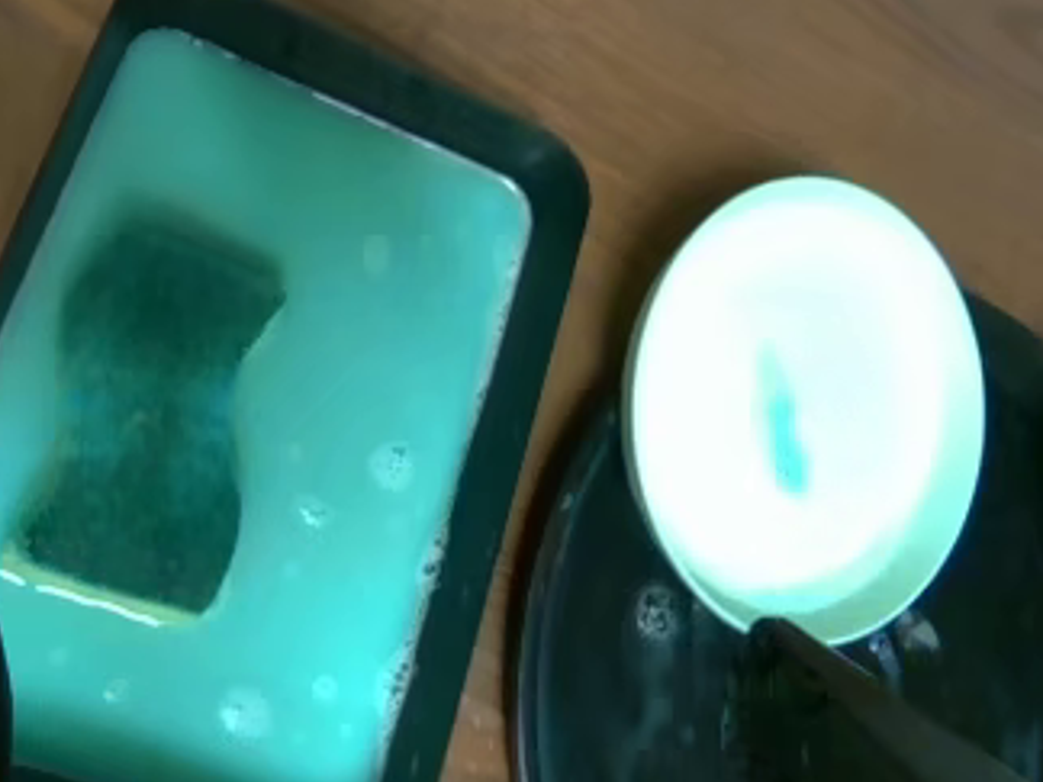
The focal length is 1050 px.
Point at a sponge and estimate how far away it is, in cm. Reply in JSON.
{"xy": [152, 416], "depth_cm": 35.4}
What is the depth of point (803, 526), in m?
0.44
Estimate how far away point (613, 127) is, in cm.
45.5
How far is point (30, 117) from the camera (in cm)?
37.3
